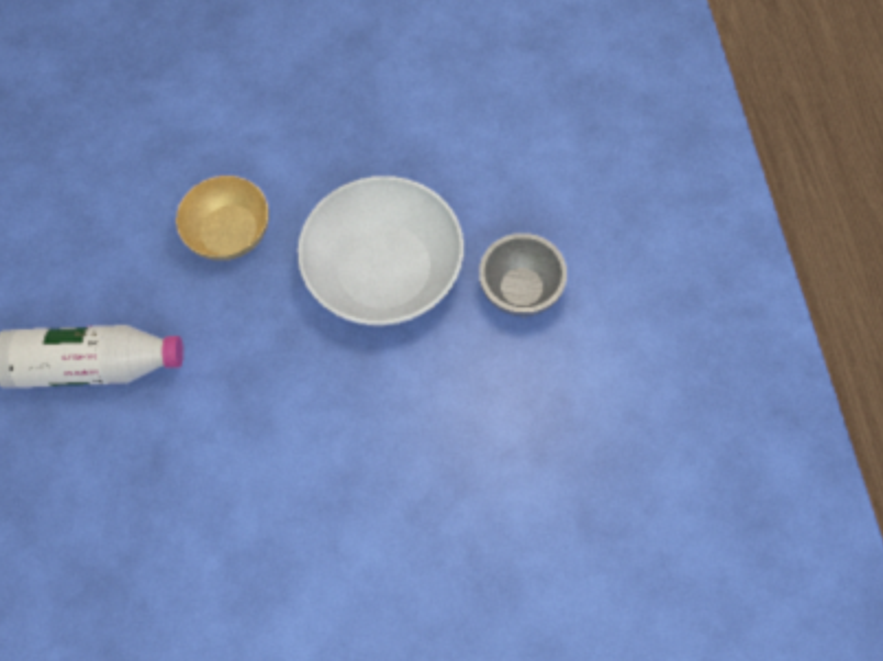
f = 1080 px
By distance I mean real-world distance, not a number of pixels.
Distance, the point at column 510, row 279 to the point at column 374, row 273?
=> 138 mm
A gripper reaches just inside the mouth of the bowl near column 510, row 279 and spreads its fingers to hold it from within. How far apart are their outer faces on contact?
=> 76 mm
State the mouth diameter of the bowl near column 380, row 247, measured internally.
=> 156 mm
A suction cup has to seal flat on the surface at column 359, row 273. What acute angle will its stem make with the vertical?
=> 0 degrees
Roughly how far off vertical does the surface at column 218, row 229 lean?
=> 90 degrees
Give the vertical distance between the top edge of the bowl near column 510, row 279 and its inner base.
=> 34 mm
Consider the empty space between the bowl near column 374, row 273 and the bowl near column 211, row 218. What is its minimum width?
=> 41 mm
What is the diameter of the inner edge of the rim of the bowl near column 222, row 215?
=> 91 mm
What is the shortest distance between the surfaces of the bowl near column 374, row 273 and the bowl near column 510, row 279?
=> 18 mm
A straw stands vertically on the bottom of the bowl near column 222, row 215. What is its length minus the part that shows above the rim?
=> 31 mm
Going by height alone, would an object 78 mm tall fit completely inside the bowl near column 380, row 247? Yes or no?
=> no
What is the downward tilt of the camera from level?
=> 67 degrees
